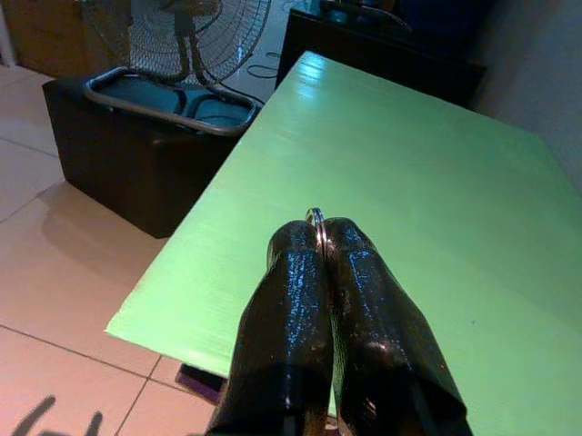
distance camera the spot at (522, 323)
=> ~11.8 inches
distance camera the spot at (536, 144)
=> ~24.8 inches
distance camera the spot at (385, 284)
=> ~2.6 inches
